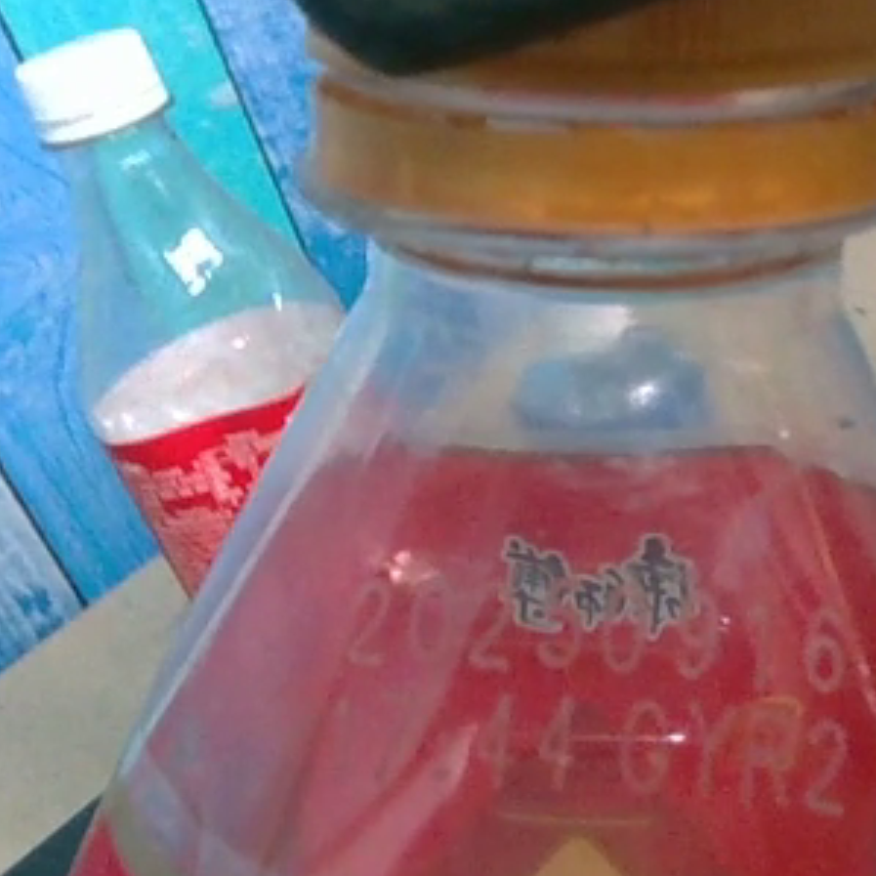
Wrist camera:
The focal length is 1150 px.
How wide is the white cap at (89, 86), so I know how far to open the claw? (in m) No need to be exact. 0.02
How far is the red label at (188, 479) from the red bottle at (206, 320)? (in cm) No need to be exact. 4
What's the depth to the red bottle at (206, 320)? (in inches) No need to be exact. 11
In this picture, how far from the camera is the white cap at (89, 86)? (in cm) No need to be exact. 26
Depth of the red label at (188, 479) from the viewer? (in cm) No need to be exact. 28
